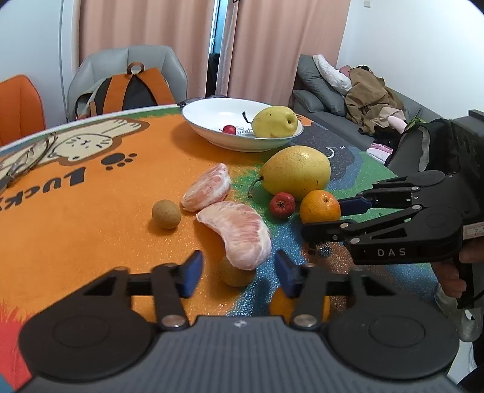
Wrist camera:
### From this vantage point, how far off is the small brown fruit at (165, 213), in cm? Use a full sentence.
The small brown fruit at (165, 213) lies at roughly 18.5 cm from the camera.

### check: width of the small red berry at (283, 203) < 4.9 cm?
yes

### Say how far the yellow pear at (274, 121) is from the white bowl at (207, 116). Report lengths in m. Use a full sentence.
The yellow pear at (274, 121) and the white bowl at (207, 116) sit about 0.138 m from each other.

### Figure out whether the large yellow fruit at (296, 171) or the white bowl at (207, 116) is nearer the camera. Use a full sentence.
Of the white bowl at (207, 116) and the large yellow fruit at (296, 171), nearest the camera position is the large yellow fruit.

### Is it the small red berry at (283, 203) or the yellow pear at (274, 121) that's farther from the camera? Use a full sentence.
From the camera's viewpoint, the farther of the small red berry at (283, 203) and the yellow pear at (274, 121) is the yellow pear.

